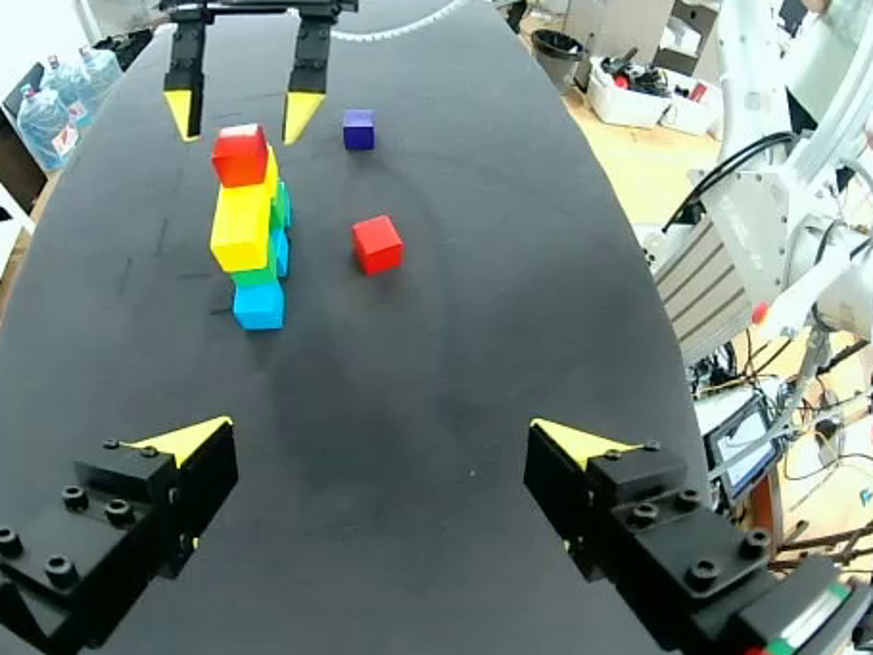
the yellow cube at <242, 206> distance from viewpoint: 24.8 cm.
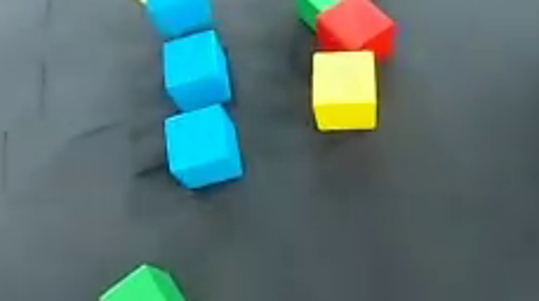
the blue cube at <203, 135> distance from viewpoint: 23.5 cm.
